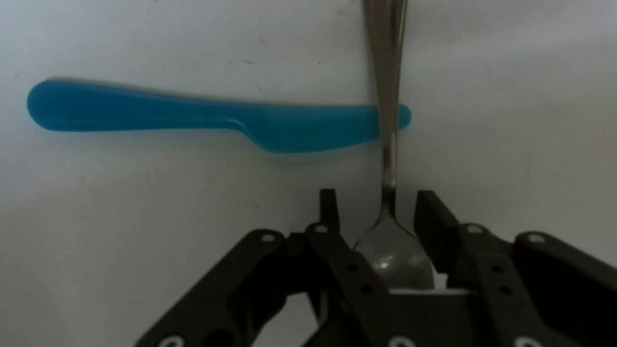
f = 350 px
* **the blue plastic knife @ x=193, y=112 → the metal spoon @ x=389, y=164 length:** 9 cm
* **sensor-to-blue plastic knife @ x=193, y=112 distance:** 16 cm
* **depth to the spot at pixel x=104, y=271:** 17 cm
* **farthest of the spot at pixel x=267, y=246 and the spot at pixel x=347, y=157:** The spot at pixel x=347, y=157
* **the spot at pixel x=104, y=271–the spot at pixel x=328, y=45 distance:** 15 cm
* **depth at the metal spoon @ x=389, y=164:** 17 cm
